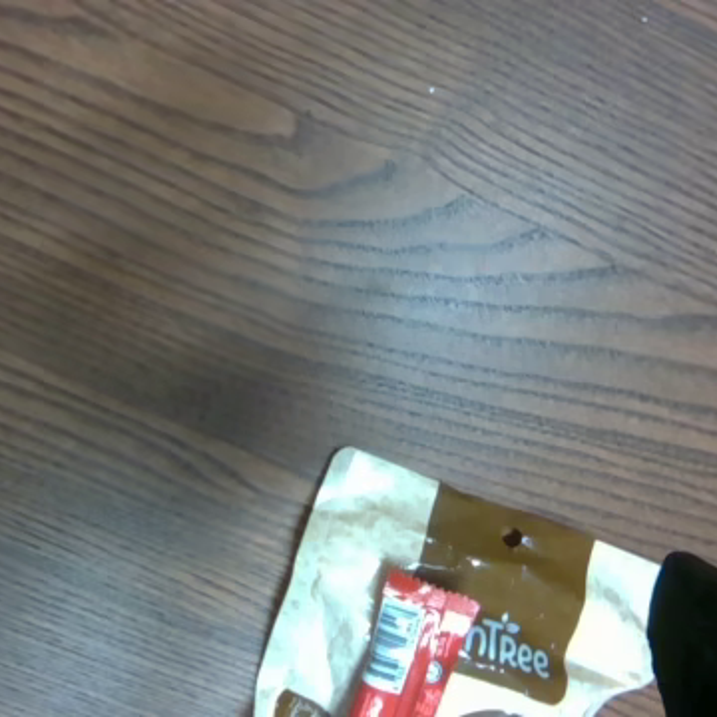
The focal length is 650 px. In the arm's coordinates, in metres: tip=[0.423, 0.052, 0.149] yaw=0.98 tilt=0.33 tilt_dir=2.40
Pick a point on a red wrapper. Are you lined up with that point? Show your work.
Red wrapper: at (415, 646)
Going straight down, the gripper lands at: (278, 397)
Offset right in the picture ≈ 0.048 m
Offset up in the picture ≈ -0.084 m
Picture right, in the arm's axes = (cos(yaw), sin(yaw)) = (cos(0.98), sin(0.98)) = (0.557, 0.830)
Picture up, in the arm's axes = (-sin(yaw), cos(yaw)) = (-0.830, 0.557)
Move = offset right × picture right + offset up × picture up = 0.048 × (0.557, 0.830) + (-0.084) × (-0.830, 0.557) = (0.096, -0.007) m
Goal = tip + move = (0.423, 0.052) + (0.096, -0.007) = (0.519, 0.045) m
Distance to move = √(0.096² + (-0.007)²) = 0.096 m
Lined up (within 0.02 m)? 0.096 ≥ 0.02, so no
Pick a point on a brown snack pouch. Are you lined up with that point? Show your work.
Brown snack pouch: at (552, 656)
Going straight down, the gripper lands at: (278, 397)
Offset right in the picture ≈ 0.105 m
Offset up in the picture ≈ -0.097 m
Picture right, in the arm's axes = (cos(yaw), sin(yaw)) = (cos(0.98), sin(0.98)) = (0.557, 0.830)
Picture up, in the arm's axes = (-sin(yaw), cos(yaw)) = (-0.830, 0.557)
Move = offset right × picture right + offset up × picture up = 0.105 × (0.557, 0.830) + (-0.097) × (-0.830, 0.557) = (0.139, 0.033) m
Goal = tip + move = (0.423, 0.052) + (0.139, 0.033) = (0.562, 0.085) m
Distance to move = √(0.139² + 0.033²) = 0.143 m
Lined up (within 0.02 m)? 0.143 ≥ 0.02, so no
